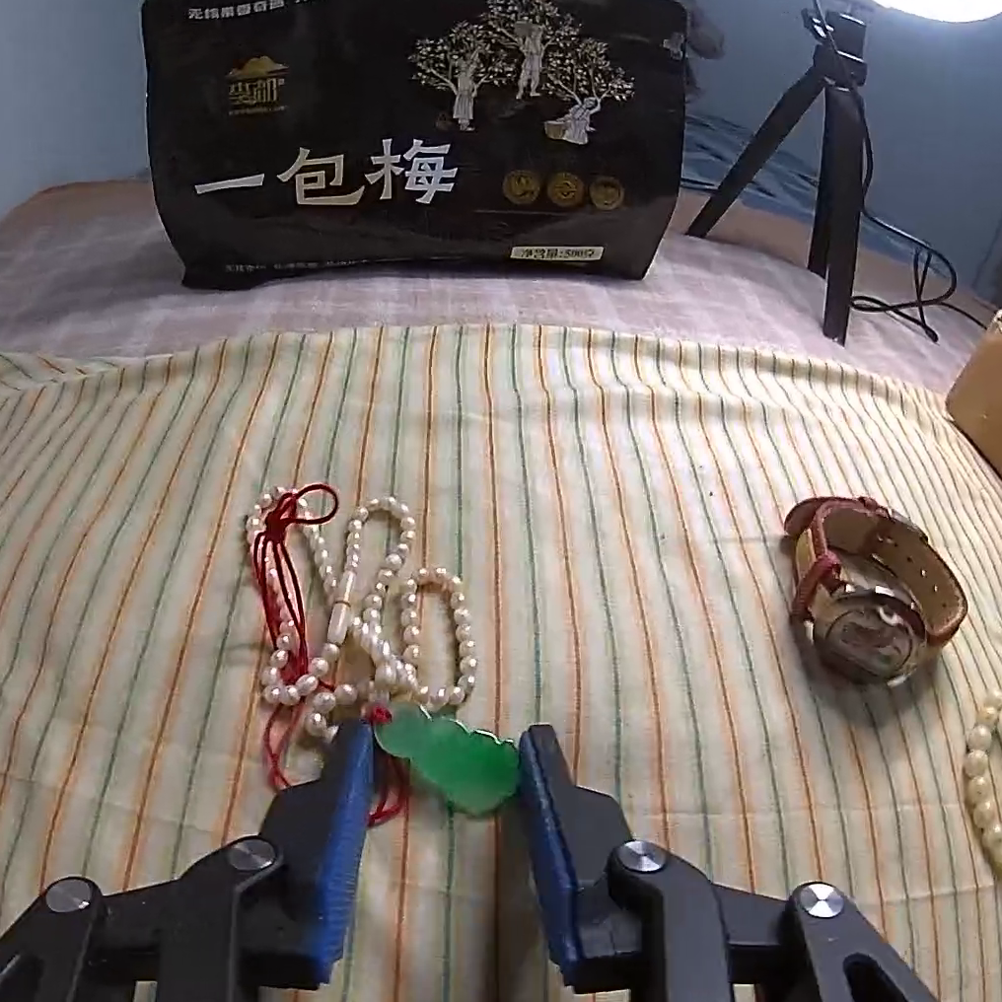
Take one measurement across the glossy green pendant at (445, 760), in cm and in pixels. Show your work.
Real span ≈ 1.5 cm
Edge pixels: (434, 792), (460, 721)
Apparent span = √((460 − 434)² + (792 − 721)²) = 76 px
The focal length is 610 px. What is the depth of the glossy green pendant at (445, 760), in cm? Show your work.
Depth = focal length × real span / apparent span = 610 × 1.5 / 76 = 12.0 cm
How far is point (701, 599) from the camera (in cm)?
15.0
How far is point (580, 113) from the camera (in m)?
0.203
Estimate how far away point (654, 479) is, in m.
0.174
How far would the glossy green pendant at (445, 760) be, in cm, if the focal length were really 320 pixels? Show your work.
Depth = focal length × real span / apparent span = 320 × 1.5 / 76 = 6.3 cm
